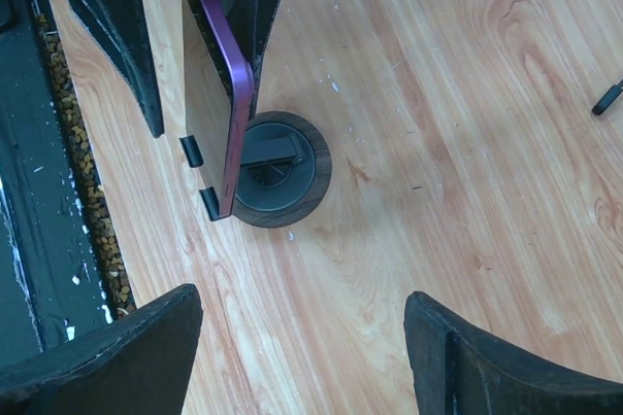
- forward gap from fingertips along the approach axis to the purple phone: 9.4 cm
